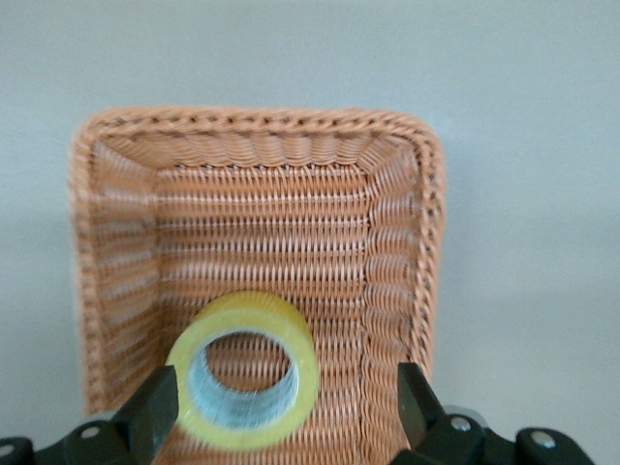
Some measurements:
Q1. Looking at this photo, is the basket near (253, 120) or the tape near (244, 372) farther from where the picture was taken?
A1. the tape

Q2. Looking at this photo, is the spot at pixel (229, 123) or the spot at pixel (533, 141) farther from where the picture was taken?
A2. the spot at pixel (533, 141)

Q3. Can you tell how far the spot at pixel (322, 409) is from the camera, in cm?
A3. 32.9 centimeters

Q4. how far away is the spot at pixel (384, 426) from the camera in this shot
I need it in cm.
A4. 31.0 centimeters

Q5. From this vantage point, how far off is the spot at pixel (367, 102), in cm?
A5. 30.0 centimeters

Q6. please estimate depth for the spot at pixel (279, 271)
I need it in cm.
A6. 31.1 centimeters

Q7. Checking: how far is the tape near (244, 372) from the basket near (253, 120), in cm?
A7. 21.0 centimeters

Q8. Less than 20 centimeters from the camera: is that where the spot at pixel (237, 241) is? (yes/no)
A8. no

